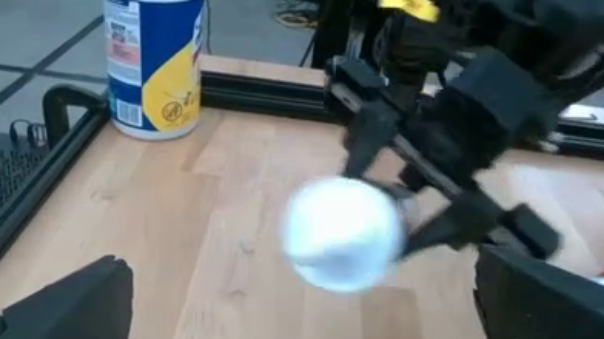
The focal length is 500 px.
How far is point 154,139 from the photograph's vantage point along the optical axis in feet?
1.860

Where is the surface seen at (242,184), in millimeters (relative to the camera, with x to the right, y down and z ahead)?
(-64, 16, 527)

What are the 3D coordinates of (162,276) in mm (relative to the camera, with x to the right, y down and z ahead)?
(-116, 89, 405)

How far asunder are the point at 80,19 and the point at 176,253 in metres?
3.307

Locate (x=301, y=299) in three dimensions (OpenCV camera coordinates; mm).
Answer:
(-2, 106, 408)

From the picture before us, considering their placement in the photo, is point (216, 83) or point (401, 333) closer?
point (401, 333)

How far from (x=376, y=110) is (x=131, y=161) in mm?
306

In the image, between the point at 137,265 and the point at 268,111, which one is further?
the point at 268,111

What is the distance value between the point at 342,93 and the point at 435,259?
20.2 cm

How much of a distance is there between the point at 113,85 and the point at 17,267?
9.38 inches

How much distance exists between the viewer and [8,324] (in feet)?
0.219

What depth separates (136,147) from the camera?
21.88 inches

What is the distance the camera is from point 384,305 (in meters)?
0.417

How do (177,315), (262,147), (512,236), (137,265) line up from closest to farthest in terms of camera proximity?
(512,236) < (177,315) < (137,265) < (262,147)

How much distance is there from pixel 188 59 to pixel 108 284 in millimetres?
484

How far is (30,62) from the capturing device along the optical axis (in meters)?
2.593

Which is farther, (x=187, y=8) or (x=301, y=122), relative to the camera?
(x=301, y=122)

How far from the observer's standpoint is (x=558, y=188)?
611 millimetres

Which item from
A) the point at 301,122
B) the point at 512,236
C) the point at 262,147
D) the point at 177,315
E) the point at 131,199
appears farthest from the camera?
the point at 301,122

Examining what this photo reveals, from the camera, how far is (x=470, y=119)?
0.308 m

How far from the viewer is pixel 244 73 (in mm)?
747

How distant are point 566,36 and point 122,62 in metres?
0.411

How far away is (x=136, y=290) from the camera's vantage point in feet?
1.274
